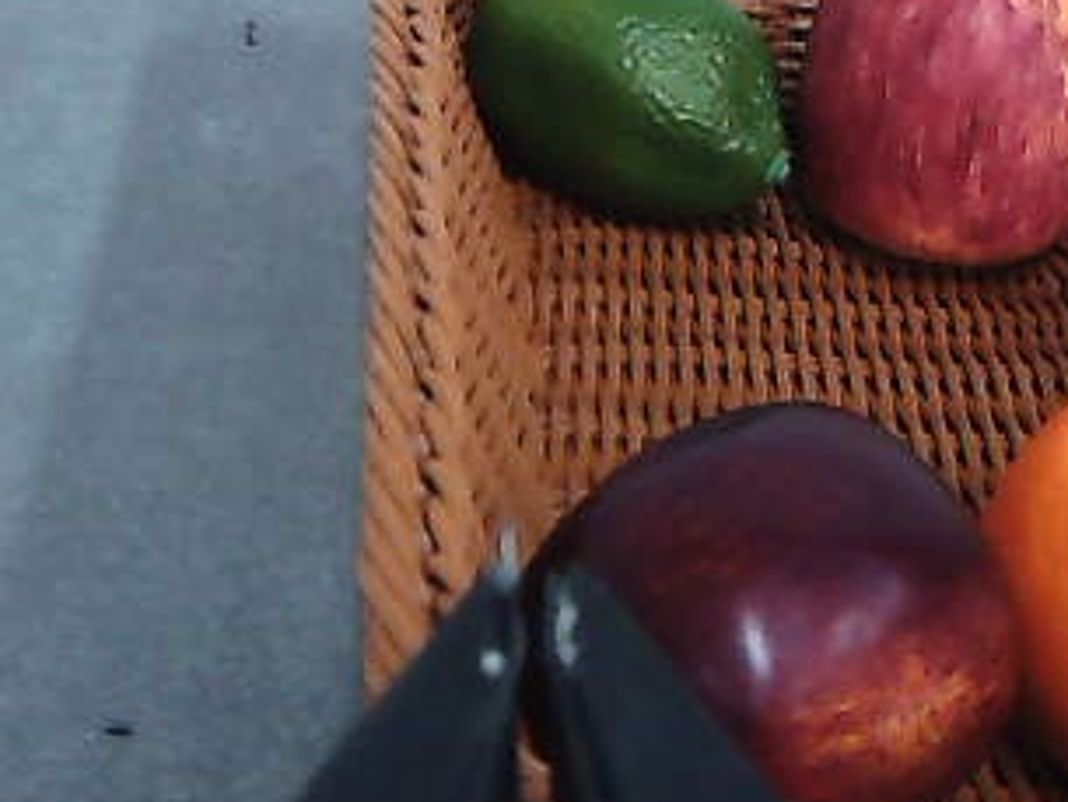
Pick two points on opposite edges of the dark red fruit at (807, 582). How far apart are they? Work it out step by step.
Physical size: about 5.8 cm
Endpoints: (669, 438), (979, 761)
Size in the image = sqrt((979 - 669)^2 + (761 - 438)^2) = 448 px
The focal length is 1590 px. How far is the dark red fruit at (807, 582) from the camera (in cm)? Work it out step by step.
Distance = focal length * physical size / size in the image = 1590 * 5.8 / 448 = 20.6 cm
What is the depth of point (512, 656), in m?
0.109
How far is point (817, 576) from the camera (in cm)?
20.1
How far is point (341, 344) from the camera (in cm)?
34.2
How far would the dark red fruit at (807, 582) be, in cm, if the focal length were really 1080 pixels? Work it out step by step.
Distance = focal length * physical size / size in the image = 1080 * 5.8 / 448 = 14.0 cm
